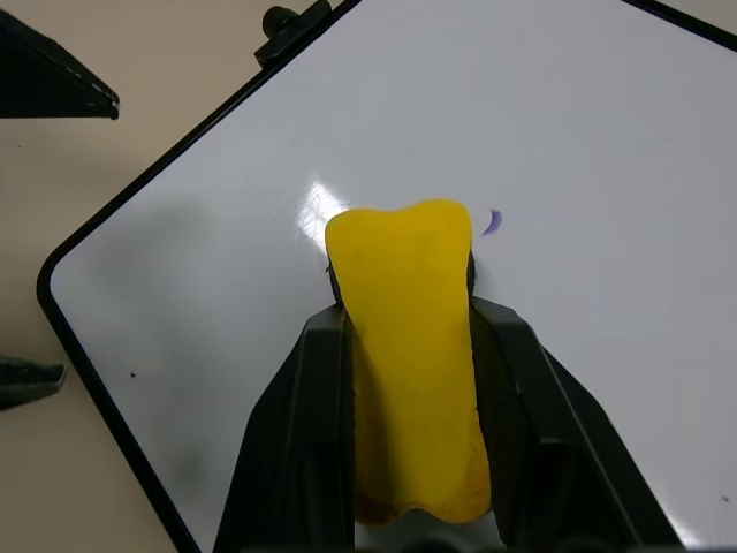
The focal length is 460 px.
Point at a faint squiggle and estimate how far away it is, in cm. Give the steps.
Pixel: (313, 207)
Edges: (309, 237), (331, 193)
Apparent span = sqrt((331 - 309)^2 + (237 - 193)^2) = 49 px
Physical span: about 1.5 cm
Depth = focal length * physical span / apparent span = 460 * 1.5 / 49 = 14.1 cm
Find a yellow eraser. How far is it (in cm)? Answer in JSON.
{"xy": [405, 300], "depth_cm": 9.4}
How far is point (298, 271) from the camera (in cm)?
12.5
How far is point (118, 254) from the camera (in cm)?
13.6
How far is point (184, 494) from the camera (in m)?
0.108
